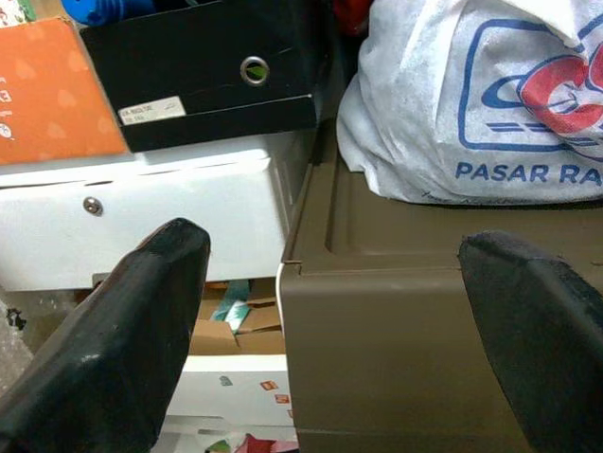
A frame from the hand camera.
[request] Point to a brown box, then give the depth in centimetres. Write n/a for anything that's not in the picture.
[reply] (396, 330), 26.7 centimeters
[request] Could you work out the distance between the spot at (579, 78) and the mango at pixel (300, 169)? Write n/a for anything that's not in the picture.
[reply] n/a
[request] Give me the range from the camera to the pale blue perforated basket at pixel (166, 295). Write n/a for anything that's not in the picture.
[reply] n/a
